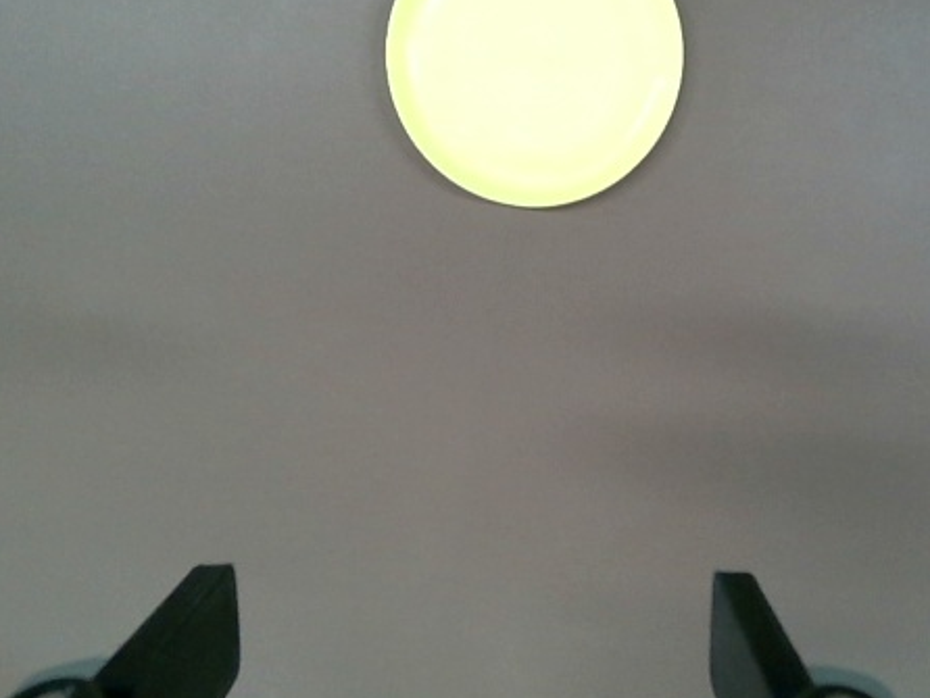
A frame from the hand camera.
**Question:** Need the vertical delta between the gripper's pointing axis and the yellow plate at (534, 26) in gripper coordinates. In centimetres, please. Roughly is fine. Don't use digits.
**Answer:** up: nineteen centimetres

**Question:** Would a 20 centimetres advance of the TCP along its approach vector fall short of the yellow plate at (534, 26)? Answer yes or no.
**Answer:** yes

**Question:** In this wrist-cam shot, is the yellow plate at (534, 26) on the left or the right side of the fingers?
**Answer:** right

